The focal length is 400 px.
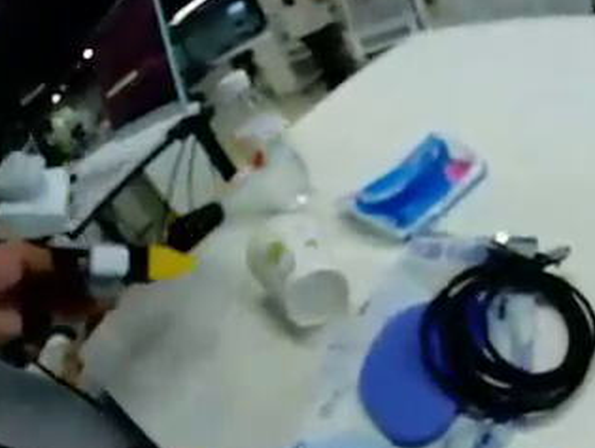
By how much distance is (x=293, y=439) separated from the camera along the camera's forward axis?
0.715 feet

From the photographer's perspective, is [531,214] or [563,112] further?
[563,112]

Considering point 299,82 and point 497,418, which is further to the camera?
point 299,82

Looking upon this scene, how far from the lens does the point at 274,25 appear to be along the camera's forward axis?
3.82 m

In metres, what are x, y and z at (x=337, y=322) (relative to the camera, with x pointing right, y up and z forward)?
(0.030, -0.076, 0.305)

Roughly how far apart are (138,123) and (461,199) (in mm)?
569

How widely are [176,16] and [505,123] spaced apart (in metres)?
5.05

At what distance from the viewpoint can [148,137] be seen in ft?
1.92

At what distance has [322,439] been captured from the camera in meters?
0.21

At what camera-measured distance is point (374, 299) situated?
0.28 metres

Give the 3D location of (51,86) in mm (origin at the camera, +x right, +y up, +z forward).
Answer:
(-3158, 1845, 4197)

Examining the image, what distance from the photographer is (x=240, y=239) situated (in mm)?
492

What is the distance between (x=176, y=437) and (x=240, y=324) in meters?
0.12

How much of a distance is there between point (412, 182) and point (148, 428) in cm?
33.6

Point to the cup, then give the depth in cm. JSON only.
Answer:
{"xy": [306, 267], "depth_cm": 28.7}

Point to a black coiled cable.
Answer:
[512, 333]

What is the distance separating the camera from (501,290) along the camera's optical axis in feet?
0.79

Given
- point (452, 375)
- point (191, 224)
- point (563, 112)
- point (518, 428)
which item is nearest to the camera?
point (518, 428)

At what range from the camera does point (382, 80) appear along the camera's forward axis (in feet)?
2.58
